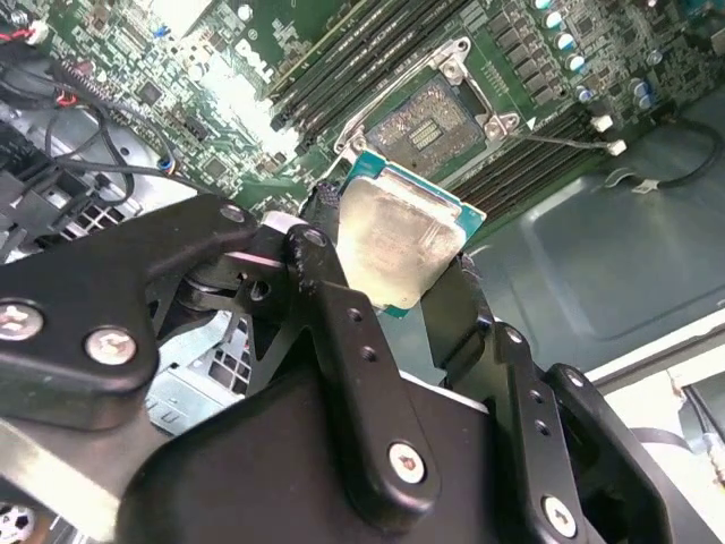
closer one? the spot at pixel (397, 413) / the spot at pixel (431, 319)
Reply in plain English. The spot at pixel (397, 413).
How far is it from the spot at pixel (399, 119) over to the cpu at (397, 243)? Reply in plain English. Roughly 158 millimetres in a straight line.
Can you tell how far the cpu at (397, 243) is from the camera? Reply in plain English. Depth: 145 millimetres.
